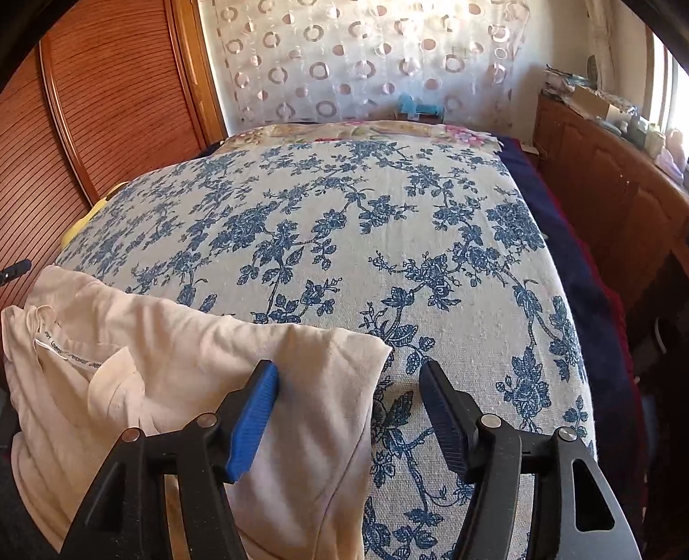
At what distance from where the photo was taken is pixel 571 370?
12.2 centimetres

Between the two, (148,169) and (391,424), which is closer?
(391,424)

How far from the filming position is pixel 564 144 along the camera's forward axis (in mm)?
1121

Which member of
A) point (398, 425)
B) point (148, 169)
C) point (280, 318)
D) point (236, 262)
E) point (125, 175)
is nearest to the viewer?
point (398, 425)

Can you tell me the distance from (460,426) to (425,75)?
2.09 meters

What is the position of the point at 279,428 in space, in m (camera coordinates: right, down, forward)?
(-0.030, 0.067, 0.112)

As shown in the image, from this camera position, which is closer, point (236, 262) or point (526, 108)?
point (236, 262)

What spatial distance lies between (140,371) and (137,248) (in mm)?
193

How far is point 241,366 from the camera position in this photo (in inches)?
5.26

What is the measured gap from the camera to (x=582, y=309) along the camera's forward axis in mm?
436

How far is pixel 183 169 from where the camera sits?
414 mm

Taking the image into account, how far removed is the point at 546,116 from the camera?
1.26m

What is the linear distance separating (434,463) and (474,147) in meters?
1.20

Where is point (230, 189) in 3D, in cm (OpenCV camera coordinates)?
(-13.9, -11.2, 31.3)

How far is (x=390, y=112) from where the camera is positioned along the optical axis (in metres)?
1.74

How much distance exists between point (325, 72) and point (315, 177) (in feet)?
6.19

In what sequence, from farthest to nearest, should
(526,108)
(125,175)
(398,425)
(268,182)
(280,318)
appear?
1. (526,108)
2. (125,175)
3. (268,182)
4. (280,318)
5. (398,425)

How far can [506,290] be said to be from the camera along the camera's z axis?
0.17 meters

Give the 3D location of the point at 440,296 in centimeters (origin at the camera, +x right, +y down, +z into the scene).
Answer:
(6.1, 1.0, 17.1)

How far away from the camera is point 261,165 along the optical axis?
0.35 m

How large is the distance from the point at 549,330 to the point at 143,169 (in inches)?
50.35

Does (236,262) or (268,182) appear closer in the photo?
(236,262)

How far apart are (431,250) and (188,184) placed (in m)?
0.36
